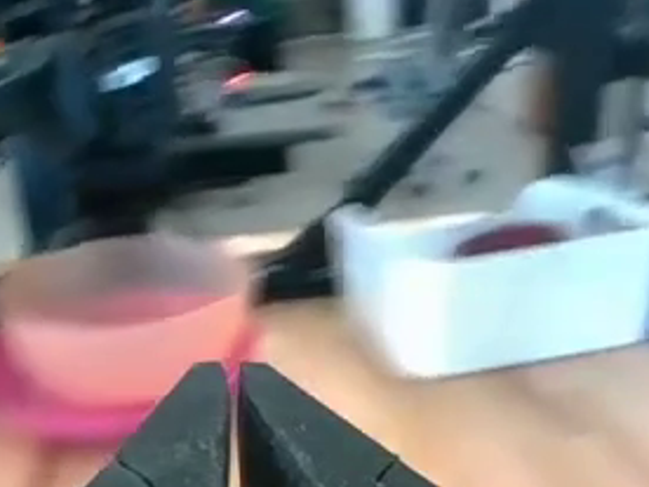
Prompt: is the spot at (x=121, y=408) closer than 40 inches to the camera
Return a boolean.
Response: true

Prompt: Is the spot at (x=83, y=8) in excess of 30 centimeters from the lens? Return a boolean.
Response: true

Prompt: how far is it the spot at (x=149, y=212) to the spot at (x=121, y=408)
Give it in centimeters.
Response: Around 19.8 centimeters, point to point.

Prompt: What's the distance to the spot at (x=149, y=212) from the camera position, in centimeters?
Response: That's 59.7 centimeters.

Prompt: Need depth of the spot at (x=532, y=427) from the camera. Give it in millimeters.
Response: 464 millimeters, roughly.

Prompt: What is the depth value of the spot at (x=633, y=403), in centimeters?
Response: Close to 48.7 centimeters.

